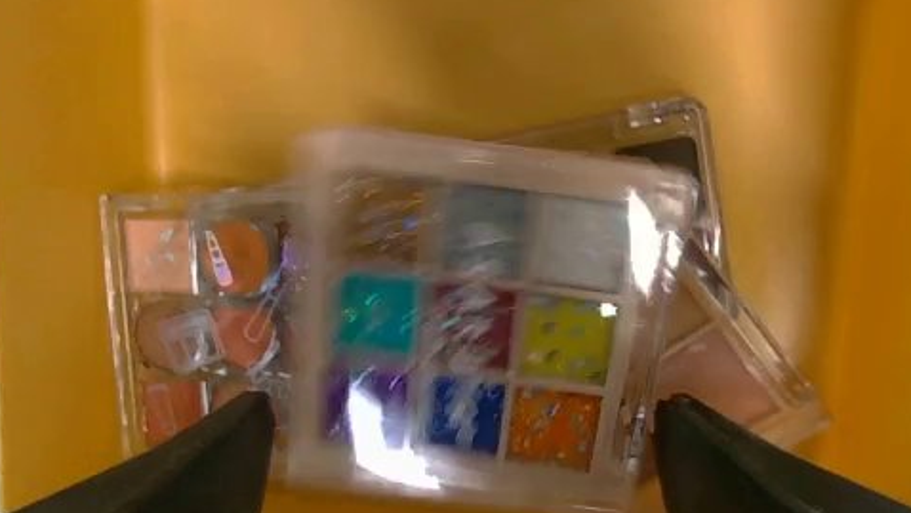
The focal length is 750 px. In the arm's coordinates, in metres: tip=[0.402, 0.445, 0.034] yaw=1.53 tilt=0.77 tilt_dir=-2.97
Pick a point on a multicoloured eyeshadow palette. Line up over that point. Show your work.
Multicoloured eyeshadow palette: pixel (475, 323)
Where the gripper would land: (463, 409)
Offset right in the image ≈ 0.002 m
Offset up in the image ≈ 0.018 m
Image right, in the arm's axes = (cos(yaw), sin(yaw)) = (cos(1.53), sin(1.53)) = (0.041, 0.999)
Image up, in the arm's axes = (-sin(yaw), cos(yaw)) = (-0.999, 0.041)
Move = offset right × image right + offset up × image up = 0.002 × (0.041, 0.999) + 0.018 × (-0.999, 0.041) = (-0.018, 0.003) m
Target = tip + move = (0.402, 0.445) + (-0.018, 0.003) = (0.384, 0.448) m
Length of the move = √((-0.018)² + 0.003²) = 0.018 m
Already lined up (within 0.02 m)? 0.018 < 0.02, so yes
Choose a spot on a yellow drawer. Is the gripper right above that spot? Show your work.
Yellow drawer: pixel (425, 6)
Where the gripper would land: (463, 409)
Offset right in the image ≈ -0.018 m
Offset up in the image ≈ 0.089 m
Image right, in the arm's axes = (cos(yaw), sin(yaw)) = (cos(1.53), sin(1.53)) = (0.041, 0.999)
Image up, in the arm's axes = (-sin(yaw), cos(yaw)) = (-0.999, 0.041)
Move = offset right × image right + offset up × image up = -0.018 × (0.041, 0.999) + 0.089 × (-0.999, 0.041) = (-0.090, -0.014) m
Target = tip + move = (0.402, 0.445) + (-0.090, -0.014) = (0.312, 0.431) m
Length of the move = √((-0.090)² + (-0.014)²) = 0.091 m
Lined up (within 0.02 m)? 0.091 ≥ 0.02, so no
